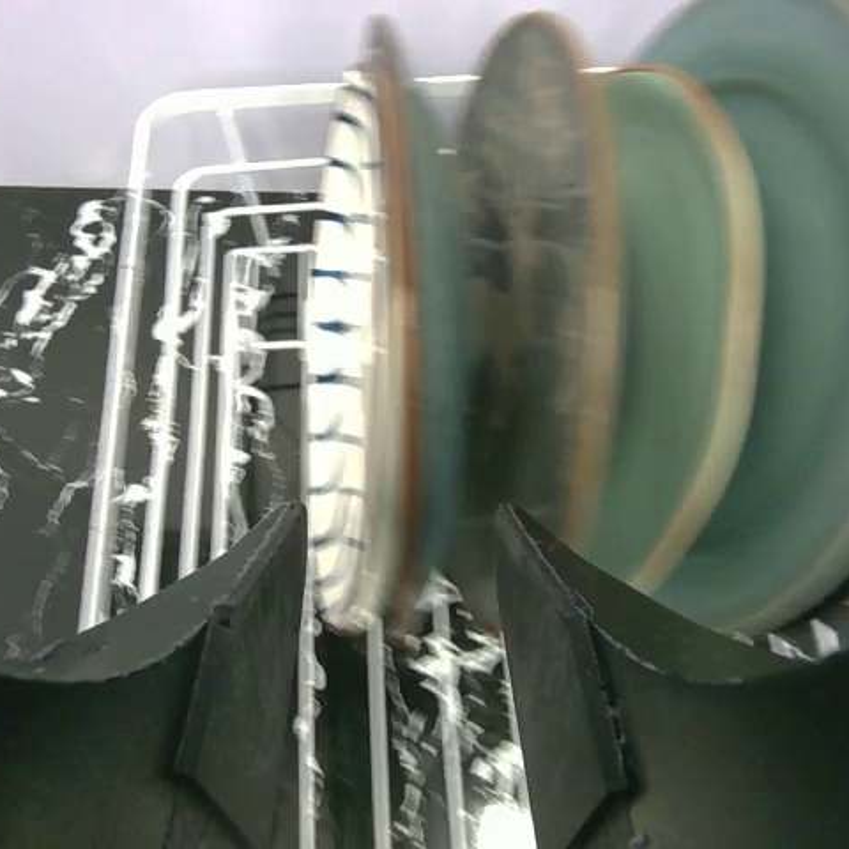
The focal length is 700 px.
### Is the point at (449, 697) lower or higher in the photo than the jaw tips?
Lower

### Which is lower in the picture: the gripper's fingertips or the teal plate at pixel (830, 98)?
The gripper's fingertips

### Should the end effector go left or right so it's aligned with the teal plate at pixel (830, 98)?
Right

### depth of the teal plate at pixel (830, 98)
17.7 cm

